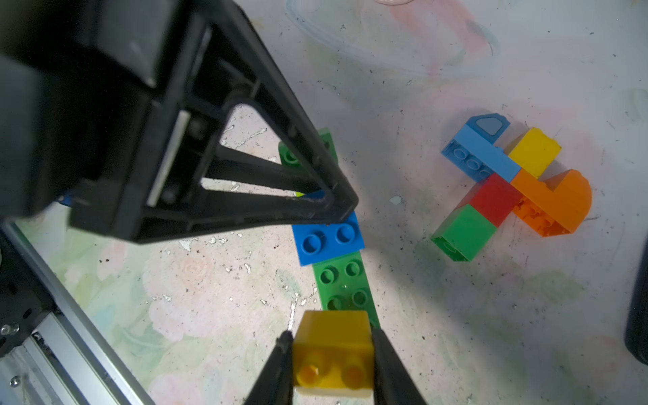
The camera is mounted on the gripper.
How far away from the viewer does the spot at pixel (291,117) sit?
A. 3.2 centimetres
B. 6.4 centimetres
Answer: B.
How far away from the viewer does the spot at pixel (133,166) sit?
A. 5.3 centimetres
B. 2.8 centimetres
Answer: A.
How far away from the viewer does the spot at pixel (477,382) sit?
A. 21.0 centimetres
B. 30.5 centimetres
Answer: A.
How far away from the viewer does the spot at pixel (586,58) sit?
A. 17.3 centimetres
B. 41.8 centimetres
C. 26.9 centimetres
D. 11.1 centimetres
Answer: C.
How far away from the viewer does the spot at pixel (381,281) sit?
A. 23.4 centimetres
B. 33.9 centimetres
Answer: A.
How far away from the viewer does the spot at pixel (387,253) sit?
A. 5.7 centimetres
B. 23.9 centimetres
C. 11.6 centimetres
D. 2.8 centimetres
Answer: B.
